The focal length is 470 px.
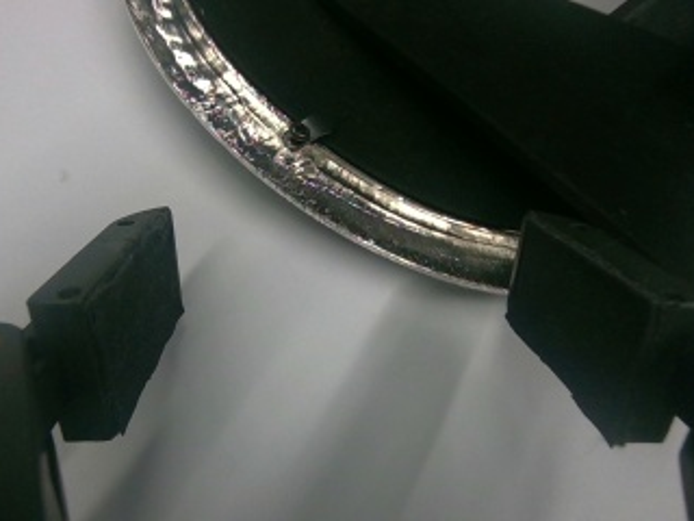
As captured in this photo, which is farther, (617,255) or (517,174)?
(517,174)

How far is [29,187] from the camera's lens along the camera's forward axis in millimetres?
104

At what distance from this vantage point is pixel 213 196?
11.6 centimetres

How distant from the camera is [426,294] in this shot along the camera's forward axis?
118mm

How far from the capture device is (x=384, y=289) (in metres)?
0.113

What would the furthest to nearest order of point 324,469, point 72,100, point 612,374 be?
point 72,100, point 324,469, point 612,374

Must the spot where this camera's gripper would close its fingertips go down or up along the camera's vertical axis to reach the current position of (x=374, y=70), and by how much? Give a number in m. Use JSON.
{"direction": "up", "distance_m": 0.042}

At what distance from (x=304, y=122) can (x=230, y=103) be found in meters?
0.017

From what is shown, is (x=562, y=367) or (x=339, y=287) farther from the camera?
(x=339, y=287)

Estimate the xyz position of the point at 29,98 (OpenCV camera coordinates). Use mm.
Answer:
(-81, -41, 114)

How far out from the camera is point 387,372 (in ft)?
0.358

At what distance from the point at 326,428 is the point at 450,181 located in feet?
0.203

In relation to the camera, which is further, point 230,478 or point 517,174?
point 517,174

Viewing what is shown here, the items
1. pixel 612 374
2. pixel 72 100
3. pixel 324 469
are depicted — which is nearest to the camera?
pixel 612 374

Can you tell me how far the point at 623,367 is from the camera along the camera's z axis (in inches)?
2.75

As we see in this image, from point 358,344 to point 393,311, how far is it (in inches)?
0.47

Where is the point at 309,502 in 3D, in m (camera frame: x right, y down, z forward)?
(-0.008, 0.048, 0.093)

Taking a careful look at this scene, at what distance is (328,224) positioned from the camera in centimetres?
10.2

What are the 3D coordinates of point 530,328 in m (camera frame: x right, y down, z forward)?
(0.034, 0.013, 0.090)

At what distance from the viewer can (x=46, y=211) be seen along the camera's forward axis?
10.3cm

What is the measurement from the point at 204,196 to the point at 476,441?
8.6 centimetres

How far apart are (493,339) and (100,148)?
0.109 metres

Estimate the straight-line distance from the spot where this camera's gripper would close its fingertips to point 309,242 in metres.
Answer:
0.006

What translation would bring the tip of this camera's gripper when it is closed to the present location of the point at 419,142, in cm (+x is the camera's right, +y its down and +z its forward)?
(2.0, -2.3, 0.4)

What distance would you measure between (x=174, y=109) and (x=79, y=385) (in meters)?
0.084

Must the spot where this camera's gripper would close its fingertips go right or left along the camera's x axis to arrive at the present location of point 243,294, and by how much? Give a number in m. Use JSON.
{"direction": "left", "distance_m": 0.021}

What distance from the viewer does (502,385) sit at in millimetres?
115
